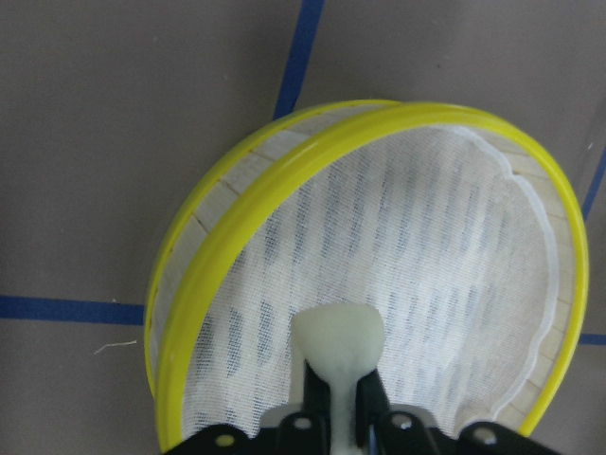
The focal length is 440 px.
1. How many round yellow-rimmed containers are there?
one
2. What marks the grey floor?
blue lines
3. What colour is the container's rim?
yellow
4. how far away is the spot near 338,343 from the camera in this shot
~13.9 cm
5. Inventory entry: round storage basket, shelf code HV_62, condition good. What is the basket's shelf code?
HV_62
